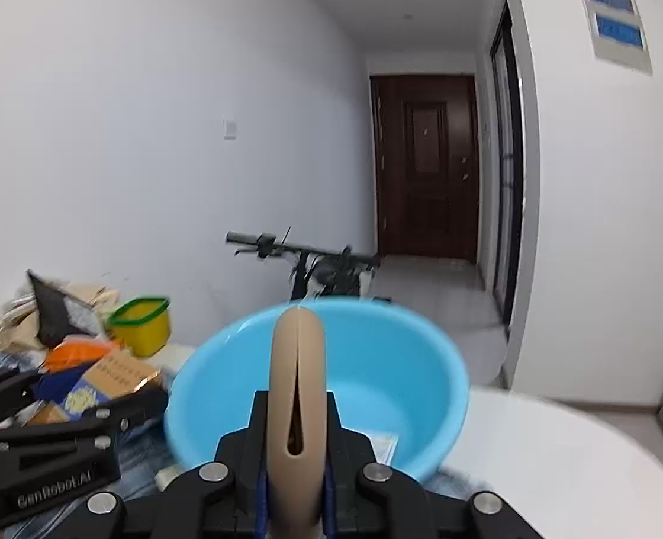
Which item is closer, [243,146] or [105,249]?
[105,249]

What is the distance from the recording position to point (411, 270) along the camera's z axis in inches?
154.50

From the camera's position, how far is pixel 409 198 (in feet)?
13.60

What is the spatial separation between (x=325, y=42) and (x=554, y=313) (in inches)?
95.09

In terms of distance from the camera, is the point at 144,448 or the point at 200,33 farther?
the point at 200,33

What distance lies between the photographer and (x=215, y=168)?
1.34 metres

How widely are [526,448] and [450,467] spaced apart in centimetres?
13.4

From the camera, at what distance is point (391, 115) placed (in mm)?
3933

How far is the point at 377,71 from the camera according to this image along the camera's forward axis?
12.435ft

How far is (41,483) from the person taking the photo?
0.257 ft

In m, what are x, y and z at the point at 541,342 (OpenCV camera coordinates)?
(0.988, 0.308, 1.469)

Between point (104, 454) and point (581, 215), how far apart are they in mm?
1668

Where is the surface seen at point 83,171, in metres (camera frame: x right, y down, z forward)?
(-0.636, -0.278, 0.768)

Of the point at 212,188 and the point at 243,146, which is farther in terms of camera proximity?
the point at 243,146

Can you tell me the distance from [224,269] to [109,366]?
1.31 metres

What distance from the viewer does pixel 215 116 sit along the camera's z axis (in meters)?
1.31

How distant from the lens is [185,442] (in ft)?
0.91

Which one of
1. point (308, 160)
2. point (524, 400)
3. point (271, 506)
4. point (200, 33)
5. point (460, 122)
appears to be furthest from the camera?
point (460, 122)

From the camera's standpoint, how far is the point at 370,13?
257.1 centimetres

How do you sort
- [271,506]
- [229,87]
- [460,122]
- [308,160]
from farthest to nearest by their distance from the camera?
[460,122] → [308,160] → [229,87] → [271,506]

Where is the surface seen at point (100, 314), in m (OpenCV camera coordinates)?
(-0.474, 0.085, 0.640)

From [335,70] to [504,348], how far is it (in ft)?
8.04

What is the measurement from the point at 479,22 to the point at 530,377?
9.518ft
